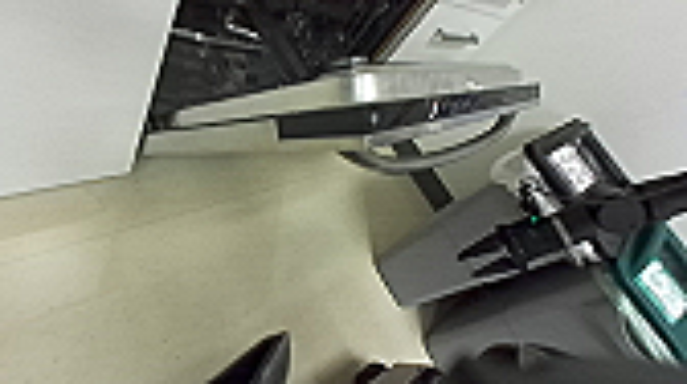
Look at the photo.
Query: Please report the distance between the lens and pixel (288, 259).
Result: 116.7 cm
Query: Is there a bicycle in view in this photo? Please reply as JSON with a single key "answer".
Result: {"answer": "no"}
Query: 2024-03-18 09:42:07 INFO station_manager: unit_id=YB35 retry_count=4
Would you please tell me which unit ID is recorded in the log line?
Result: The recorded unit ID is YB35.
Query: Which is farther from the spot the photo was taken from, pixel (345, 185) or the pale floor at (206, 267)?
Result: pixel (345, 185)
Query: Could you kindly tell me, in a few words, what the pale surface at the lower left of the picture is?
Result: A pale floor
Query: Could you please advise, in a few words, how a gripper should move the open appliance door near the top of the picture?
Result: Grip its handle and swing gently
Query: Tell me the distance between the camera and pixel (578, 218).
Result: 58.3 cm
